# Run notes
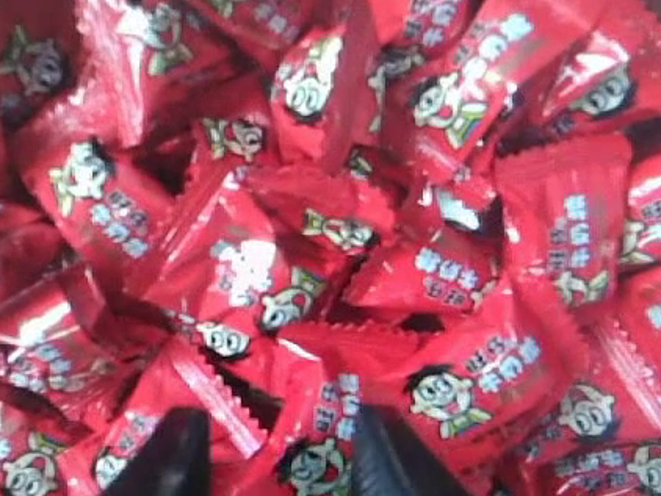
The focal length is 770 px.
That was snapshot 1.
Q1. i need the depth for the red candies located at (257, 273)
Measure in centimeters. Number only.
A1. 14.5

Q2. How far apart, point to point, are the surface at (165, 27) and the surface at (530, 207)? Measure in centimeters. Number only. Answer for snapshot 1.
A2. 7.5

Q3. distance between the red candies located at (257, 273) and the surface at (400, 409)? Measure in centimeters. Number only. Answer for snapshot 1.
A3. 3.9

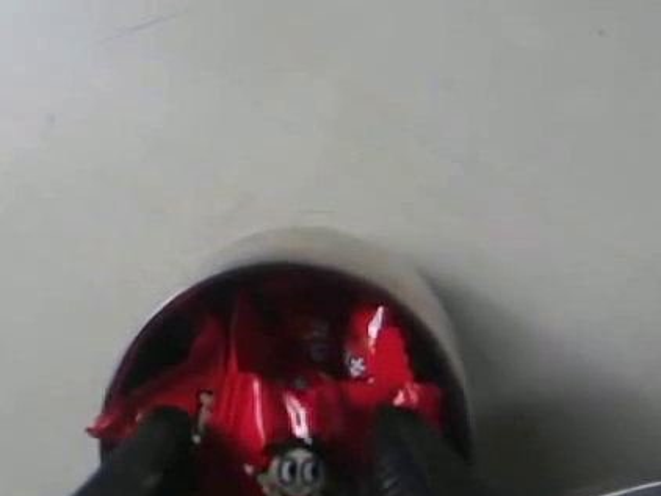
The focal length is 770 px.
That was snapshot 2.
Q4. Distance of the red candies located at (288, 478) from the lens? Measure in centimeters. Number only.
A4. 12.7

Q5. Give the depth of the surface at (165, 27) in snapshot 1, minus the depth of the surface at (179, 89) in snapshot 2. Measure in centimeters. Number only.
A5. -7.0

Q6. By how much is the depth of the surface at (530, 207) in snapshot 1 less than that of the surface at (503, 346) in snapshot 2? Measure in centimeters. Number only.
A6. 6.3

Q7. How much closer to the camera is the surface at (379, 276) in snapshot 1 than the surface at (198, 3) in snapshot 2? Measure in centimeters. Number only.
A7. 5.7

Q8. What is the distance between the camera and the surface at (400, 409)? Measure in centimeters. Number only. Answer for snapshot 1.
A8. 15.1

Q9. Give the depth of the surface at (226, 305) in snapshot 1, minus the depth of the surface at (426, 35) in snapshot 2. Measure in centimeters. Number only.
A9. -6.0

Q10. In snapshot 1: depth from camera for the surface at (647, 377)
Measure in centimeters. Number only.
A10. 16.3

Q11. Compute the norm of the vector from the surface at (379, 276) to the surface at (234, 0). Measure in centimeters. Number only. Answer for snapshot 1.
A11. 5.9

